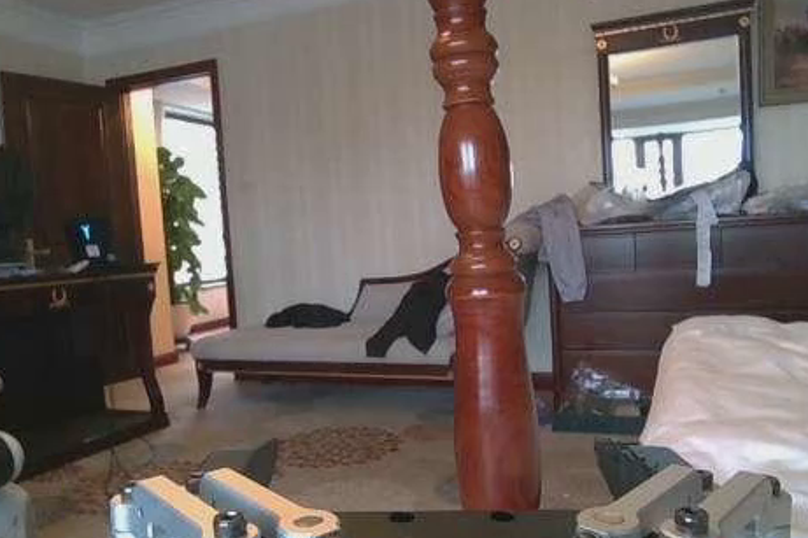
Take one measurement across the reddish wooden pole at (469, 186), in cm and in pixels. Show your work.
True size ≈ 7.0 cm
Edge pixels: (442, 189), (509, 183)
Apparent size = √((509 - 442)² + (189 - 183)²) = 67 px
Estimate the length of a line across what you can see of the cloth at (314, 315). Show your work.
True size ≈ 47.8 cm
Edge pixels: (270, 315), (347, 315)
Apparent size = 347 - 270 = 77 px
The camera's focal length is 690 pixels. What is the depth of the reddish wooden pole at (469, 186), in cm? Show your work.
Depth = focal length · true size / apparent size = 690 · 7.0 / 67 = 72.1 cm
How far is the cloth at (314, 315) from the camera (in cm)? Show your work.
Depth = focal length · true size / apparent size = 690 · 47.8 / 77 = 428.3 cm
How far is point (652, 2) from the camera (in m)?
3.421
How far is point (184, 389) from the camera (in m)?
4.292
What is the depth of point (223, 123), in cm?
447.2
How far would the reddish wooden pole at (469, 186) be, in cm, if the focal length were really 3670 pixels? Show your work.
Depth = focal length · true size / apparent size = 3670 · 7.0 / 67 = 383.4 cm
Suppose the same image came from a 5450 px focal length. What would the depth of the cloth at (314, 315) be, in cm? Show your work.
Depth = focal length · true size / apparent size = 5450 · 47.8 / 77 = 3383.2 cm
